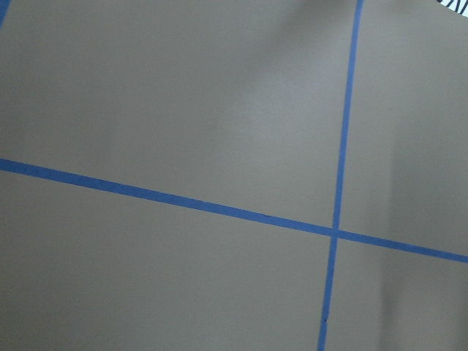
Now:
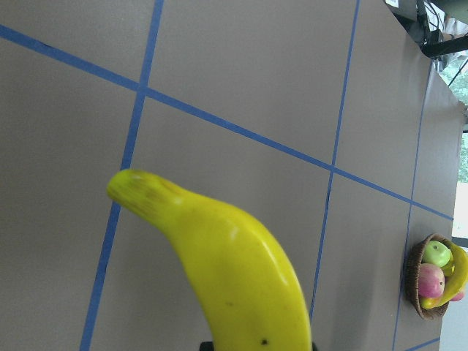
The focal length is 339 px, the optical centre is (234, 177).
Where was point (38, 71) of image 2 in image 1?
[243, 233]
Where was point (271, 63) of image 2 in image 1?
[427, 175]
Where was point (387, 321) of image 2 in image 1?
out of view
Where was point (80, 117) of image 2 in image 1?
[272, 264]
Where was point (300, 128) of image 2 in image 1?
[466, 231]
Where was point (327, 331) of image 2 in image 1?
out of view
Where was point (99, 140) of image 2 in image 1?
[287, 281]
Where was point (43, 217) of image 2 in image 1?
out of view
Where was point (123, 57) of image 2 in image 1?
[300, 206]
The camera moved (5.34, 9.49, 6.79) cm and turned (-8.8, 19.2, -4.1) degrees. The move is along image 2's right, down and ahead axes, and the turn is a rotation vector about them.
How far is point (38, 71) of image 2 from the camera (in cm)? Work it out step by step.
Same point in image 1: (243, 233)
Lens distortion: small
Without the rotation = (243, 233) rotated by (8.8, -19.2, 4.1) degrees = (124, 178)
Parallax in y = 178 - 71 = 107 px
Pixels from centre = 178 - 177 = 1 px
Depth = (focal length * move down - pixels from centre * move ahead) / parallax = (339 * 9.49 - 1 * 6.79) / 107 = (3217.11 - 6.79) / 107 = 3210.32 / 107 = 30.0 cm
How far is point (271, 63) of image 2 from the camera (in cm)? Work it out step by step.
Same point in image 1: (427, 175)
Lens distortion: small
Without the rotation = (427, 175) rotated by (8.8, -19.2, 4.1) degrees = (299, 134)
Parallax in y = 134 - 63 = 71 px
Pixels from centre = 134 - 177 = -43 px
Depth = (focal length * move down - pixels from centre * move ahead) / parallax = (339 * 9.49 - (-43) * 6.79) / 71 = (3217.11 - (-291.97)) / 71 = 3509.08 / 71 = 49.4 cm
